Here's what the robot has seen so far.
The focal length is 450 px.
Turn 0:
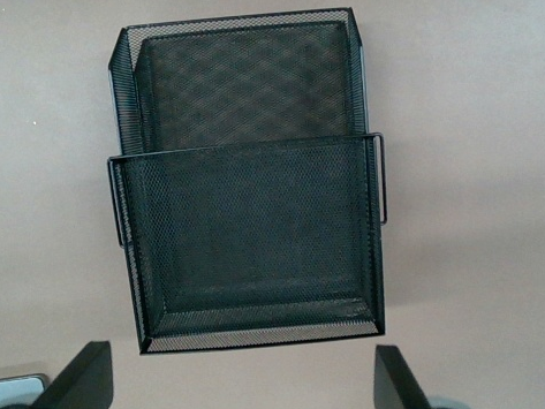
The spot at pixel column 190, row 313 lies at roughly 20.7 inches from the camera.
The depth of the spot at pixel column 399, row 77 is 21.3 inches.
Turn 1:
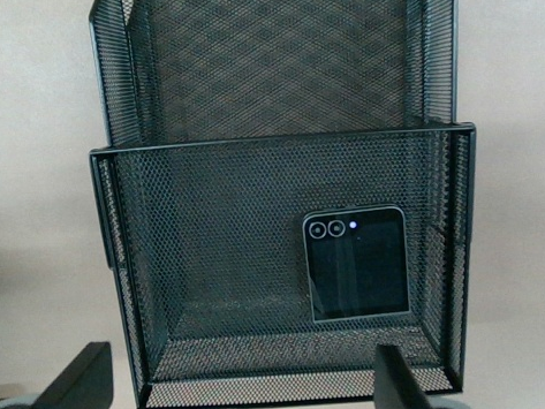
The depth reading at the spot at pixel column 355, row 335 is 16.1 inches.
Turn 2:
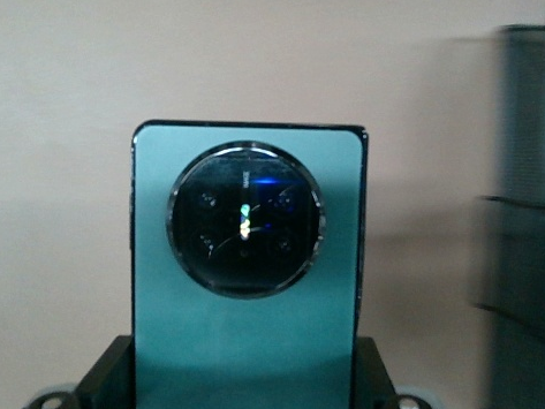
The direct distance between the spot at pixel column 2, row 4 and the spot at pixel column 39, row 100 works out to 2.8 inches.
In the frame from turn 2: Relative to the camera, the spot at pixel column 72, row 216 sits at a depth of 13.0 inches.
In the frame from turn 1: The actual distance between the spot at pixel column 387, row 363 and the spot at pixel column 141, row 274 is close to 10.3 inches.
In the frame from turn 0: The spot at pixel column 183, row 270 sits 22.8 inches from the camera.
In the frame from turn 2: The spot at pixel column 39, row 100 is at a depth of 12.6 inches.
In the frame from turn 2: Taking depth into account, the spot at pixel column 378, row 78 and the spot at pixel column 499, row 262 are 6.8 inches apart.
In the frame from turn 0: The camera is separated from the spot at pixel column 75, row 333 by 23.9 inches.
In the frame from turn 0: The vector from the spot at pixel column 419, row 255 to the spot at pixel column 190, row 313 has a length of 11.8 inches.
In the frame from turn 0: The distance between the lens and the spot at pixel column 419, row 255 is 22.9 inches.
